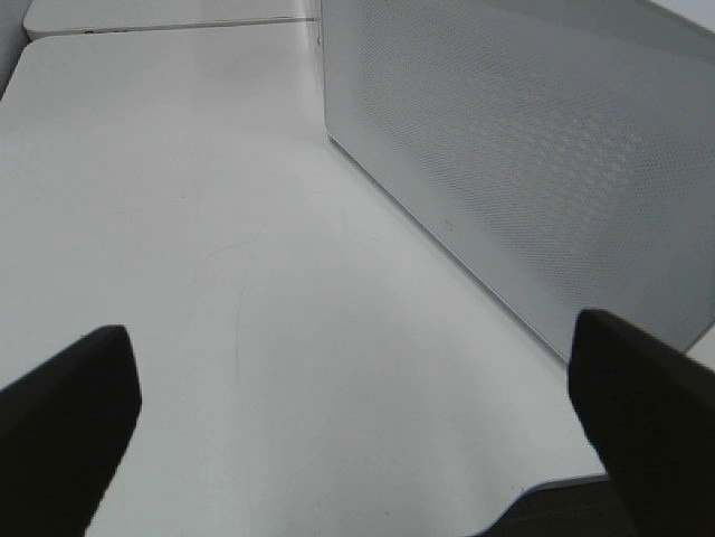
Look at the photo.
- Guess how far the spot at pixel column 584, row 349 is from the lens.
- Roughly 0.117 m
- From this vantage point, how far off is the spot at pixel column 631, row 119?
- Roughly 0.261 m
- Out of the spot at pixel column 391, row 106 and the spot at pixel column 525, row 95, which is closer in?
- The spot at pixel column 525, row 95
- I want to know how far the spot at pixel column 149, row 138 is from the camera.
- Roughly 0.552 m
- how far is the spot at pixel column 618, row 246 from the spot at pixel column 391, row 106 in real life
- Roughly 0.203 m
